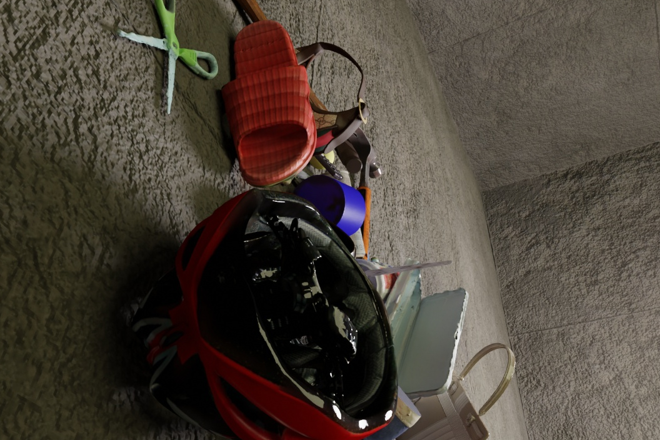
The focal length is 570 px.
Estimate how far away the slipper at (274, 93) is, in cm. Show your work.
Edges: (254, 22), (285, 181)
Physical span across the line of sight ≈ 19.1 cm
Span in pixels = √((285 - 254)² + (181 - 22)²) = 162 px
Distance from the camera = focal length × physical span / span in pixels = 570 × 19.1 / 162 = 67.2 cm
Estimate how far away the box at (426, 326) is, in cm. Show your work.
Edges: (420, 273), (398, 384)
Physical span across the line of sight ≈ 16.2 cm
Span in pixels = √((420 - 398)² + (384 - 273)²) = 113 px
Distance from the camera = focal length × physical span / span in pixels = 570 × 16.2 / 113 = 81.7 cm
